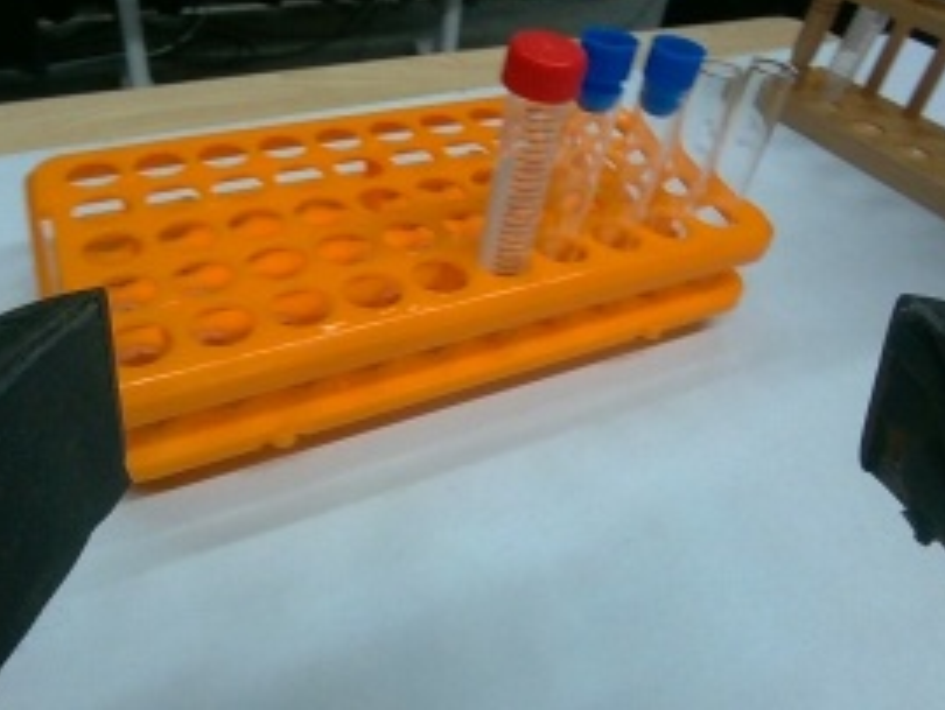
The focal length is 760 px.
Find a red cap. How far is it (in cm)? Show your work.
Position in the image: (547, 54)
Endpoints: (509, 58), (583, 76)
Span in the image = sqrt((583 - 509)^2 + (76 - 58)^2) = 76 px
Real span ≈ 2.0 cm
Depth = focal length * real span / span in the image = 760 * 2.0 / 76 = 20.0 cm
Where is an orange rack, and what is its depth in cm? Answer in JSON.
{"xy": [278, 239], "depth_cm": 24.3}
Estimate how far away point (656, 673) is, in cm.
19.4
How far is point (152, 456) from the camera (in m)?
0.21
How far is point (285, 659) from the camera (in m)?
0.19
